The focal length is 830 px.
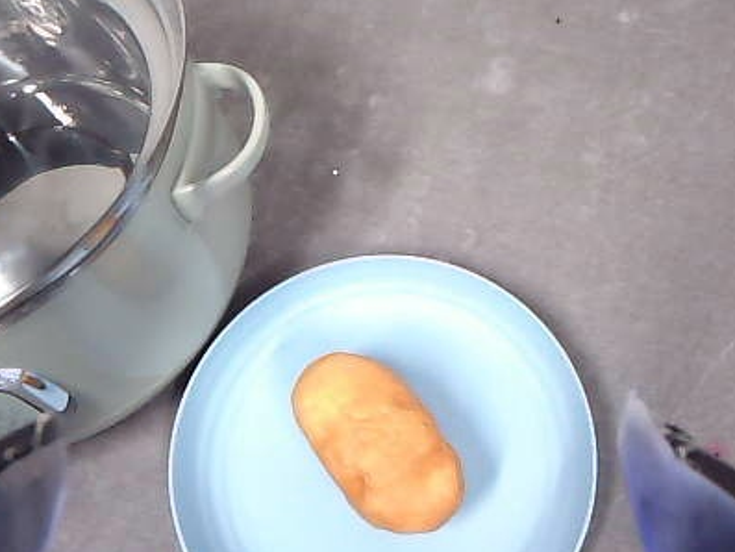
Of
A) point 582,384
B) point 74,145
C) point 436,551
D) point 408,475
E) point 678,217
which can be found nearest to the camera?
point 408,475

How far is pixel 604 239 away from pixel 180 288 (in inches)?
8.80

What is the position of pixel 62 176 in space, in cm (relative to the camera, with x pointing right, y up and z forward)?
(-18.2, 5.9, 49.4)

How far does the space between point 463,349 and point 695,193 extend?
15.3 cm

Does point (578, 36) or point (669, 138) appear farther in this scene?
point (578, 36)

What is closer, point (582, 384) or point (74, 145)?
point (582, 384)

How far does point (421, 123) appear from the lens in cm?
49.9

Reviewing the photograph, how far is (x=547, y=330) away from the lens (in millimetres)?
402

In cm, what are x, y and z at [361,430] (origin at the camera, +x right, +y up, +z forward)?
(-0.2, -6.7, 35.9)

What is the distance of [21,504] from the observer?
0.094 metres

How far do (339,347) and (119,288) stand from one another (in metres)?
0.129

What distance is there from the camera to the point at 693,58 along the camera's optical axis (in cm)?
49.0

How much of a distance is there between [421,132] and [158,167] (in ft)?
0.644

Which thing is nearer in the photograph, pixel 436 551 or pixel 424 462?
pixel 424 462

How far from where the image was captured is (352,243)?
469mm

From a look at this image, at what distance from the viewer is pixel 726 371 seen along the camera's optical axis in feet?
1.338

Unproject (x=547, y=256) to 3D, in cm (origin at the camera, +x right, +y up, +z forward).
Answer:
(9.6, 1.0, 44.9)

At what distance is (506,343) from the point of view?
0.418m

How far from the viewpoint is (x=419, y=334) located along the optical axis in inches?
16.94

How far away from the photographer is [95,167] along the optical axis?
49.0cm

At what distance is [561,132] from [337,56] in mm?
151

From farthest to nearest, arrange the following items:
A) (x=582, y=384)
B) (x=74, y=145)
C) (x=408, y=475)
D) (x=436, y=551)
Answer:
(x=74, y=145) → (x=582, y=384) → (x=436, y=551) → (x=408, y=475)

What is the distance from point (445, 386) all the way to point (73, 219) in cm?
23.4
